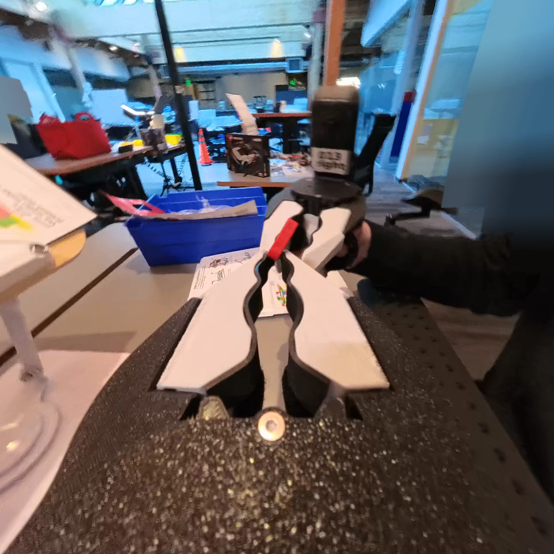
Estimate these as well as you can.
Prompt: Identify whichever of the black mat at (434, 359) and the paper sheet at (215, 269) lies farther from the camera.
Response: the paper sheet

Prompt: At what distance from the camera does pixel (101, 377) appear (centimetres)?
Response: 29.1 centimetres

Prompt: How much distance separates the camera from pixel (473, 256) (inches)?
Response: 12.7 inches

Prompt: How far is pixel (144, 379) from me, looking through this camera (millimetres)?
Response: 65 millimetres

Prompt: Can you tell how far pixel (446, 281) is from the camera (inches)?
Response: 12.9 inches

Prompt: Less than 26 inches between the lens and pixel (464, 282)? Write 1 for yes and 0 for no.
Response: 1

